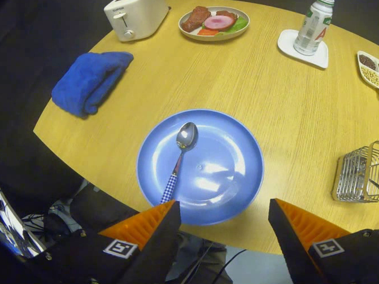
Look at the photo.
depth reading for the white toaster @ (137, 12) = 32.1 cm
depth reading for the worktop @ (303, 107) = 28.9 cm
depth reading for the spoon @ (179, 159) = 29.4 cm
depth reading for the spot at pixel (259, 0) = 40.7 cm
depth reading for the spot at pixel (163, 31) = 44.7 cm
